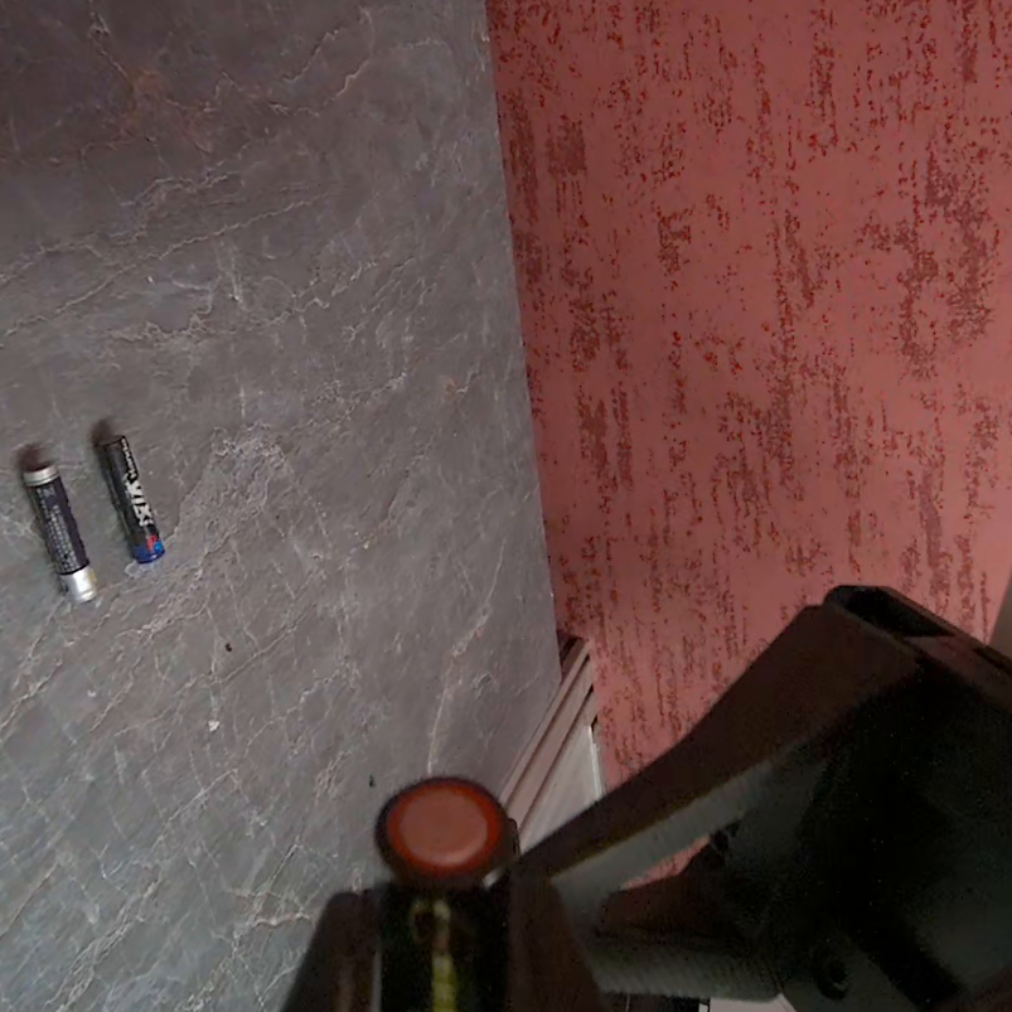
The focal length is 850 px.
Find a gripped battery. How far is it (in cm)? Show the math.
Pixel: (446, 838)
Endpoints: (381, 993), (503, 993)
Apparent span = 503 − 381 = 122 px
Real span ≈ 1.1 cm
Distance from the camera = focal length × real span / apparent span = 850 × 1.1 / 122 = 7.7 cm
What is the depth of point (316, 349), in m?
0.402
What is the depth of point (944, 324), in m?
0.584
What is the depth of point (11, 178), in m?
0.259
